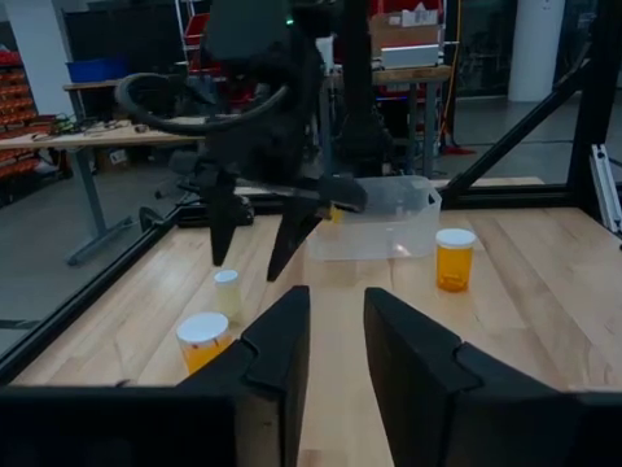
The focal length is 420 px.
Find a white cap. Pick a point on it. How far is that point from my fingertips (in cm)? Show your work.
Where the fingertips would meet: at (345, 311), depth ≈ 11.0 cm
White cap: at (454, 239), depth ≈ 49.7 cm
Forward = object depth - fingertip depth = 49.7 - 11.0 = 38.7 cm
Right of the fingertips ≈ 16.5 cm
Down from the fingertips ≈ -1.7 cm
Total distance = sqrt(forward^2 + right^2 + down^2) = sqrt(38.7^2 + 16.5^2 + (-1.7)^2) = 42.1 cm
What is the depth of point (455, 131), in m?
4.378
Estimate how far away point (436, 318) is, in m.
0.460
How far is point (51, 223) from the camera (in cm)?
334.3
